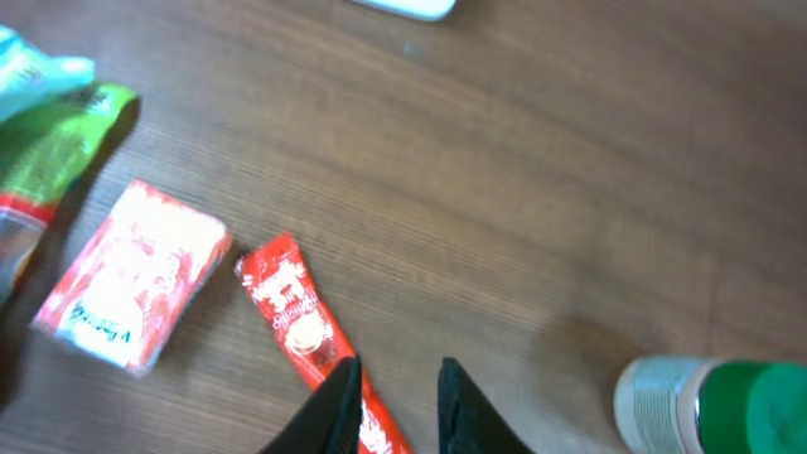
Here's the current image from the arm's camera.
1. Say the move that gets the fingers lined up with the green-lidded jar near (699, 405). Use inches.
Just 5.8 inches right and 3.7 inches down.
